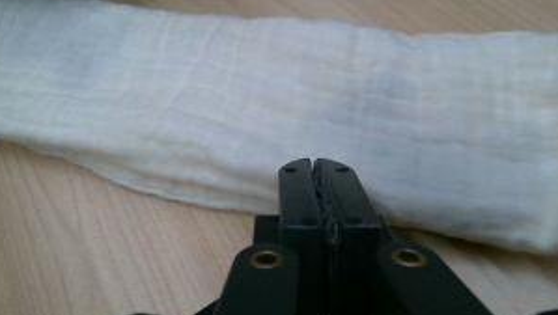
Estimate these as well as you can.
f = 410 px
Estimate how far from the lens the surface at (191, 233) is. (in cm) No need to be exact. Just the number.
13
Guess how far the surface at (497, 224) is from the lens. (in cm) No need to be exact. Just the number.
11
How much further from the camera does the surface at (34, 77) appear to be than the surface at (424, 273) (cm)? No need to be exact. Just the number.
9
How distant is the surface at (424, 273) from the surface at (34, 77) (cm)? No need to be exact. Just the number.
16
Distance of the surface at (189, 166) relative to the surface at (443, 233) (cm)? No need to be exact. Just the number.
7
